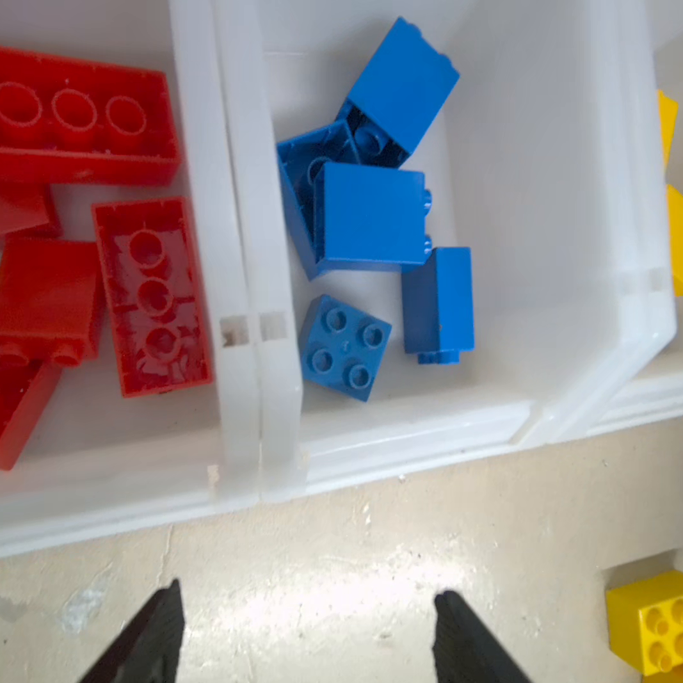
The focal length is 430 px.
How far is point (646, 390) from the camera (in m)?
0.172
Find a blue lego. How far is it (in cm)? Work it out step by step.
Position in the image: (345, 337)
Endpoints: (326, 386), (355, 308)
Span in the image = √((355 - 326)² + (386 - 308)²) = 83 px
Actual span ≈ 3.2 cm
Distance from the camera = focal length · actual span / span in the image = 430 · 3.2 / 83 = 16.6 cm
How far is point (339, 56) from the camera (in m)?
0.186
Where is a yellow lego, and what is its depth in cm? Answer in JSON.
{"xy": [666, 609], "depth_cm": 21.2}
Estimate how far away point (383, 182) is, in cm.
15.6
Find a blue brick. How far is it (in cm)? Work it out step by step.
Position in the image: (405, 84)
Endpoints: (360, 75), (432, 121)
Span in the image = √((432 - 360)² + (121 - 75)²) = 85 px
Actual span ≈ 3.1 cm
Distance from the camera = focal length · actual span / span in the image = 430 · 3.1 / 85 = 15.7 cm
